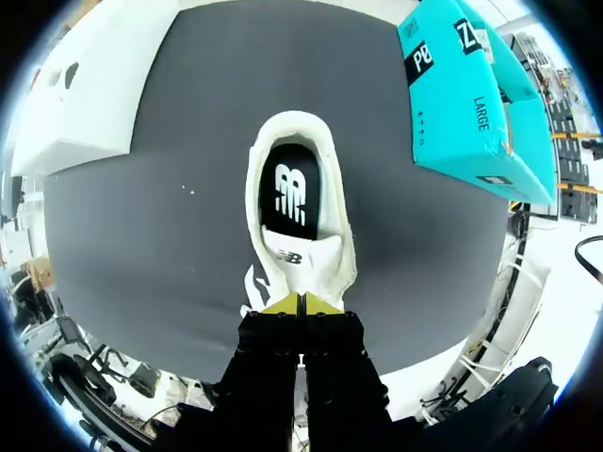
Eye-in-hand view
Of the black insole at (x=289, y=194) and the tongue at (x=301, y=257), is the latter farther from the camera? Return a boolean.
false
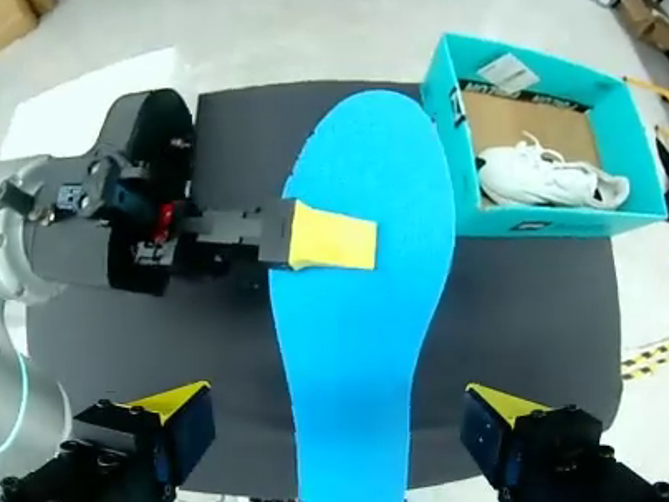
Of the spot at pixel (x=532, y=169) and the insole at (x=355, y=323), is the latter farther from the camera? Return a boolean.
false
